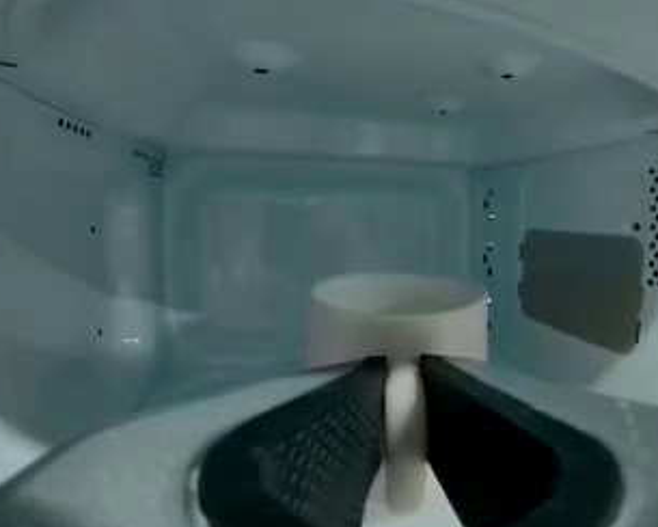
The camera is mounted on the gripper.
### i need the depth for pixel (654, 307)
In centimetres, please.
Roughly 11.9 centimetres from the viewpoint.

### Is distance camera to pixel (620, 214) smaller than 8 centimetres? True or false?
false

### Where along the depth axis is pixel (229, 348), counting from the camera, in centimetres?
28.9 centimetres or so.

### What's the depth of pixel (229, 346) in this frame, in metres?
Somewhere near 0.289 metres.

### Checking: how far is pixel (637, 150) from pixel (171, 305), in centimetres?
34.7 centimetres or so.

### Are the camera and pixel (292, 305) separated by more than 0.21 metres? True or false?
true

